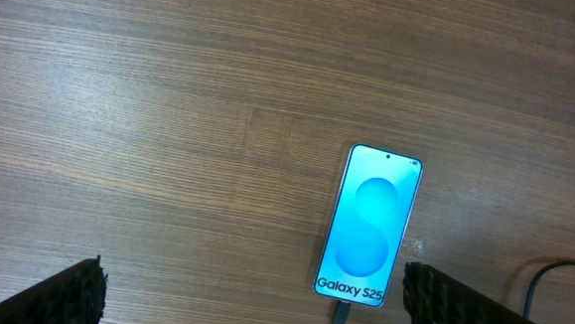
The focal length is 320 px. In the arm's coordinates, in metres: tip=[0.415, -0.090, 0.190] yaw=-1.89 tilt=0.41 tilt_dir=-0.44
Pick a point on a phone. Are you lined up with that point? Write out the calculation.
Phone: at (382, 173)
Spot straight below the gripper: (247, 191)
Error right in the picture ≈ 0.125 m
Error up in the picture ≈ 0.018 m
Picture right, in the arm's axes = (cos(yaw), sin(yaw)) = (cos(-1.89), sin(-1.89)) = (-0.314, -0.949)
Picture up, in the arm's axes = (-sin(yaw), cos(yaw)) = (0.949, -0.314)
Move = error right × picture right + error up × picture up = 0.125 × (-0.314, -0.949) + 0.018 × (0.949, -0.314) = (-0.022, -0.124) m
Goal = tip + move = (0.415, -0.090) + (-0.022, -0.124) = (0.393, -0.214) m
Distance to move = √((-0.022)² + (-0.124)²) = 0.126 m
Lined up (within 0.02 m)? 0.126 ≥ 0.02, so no
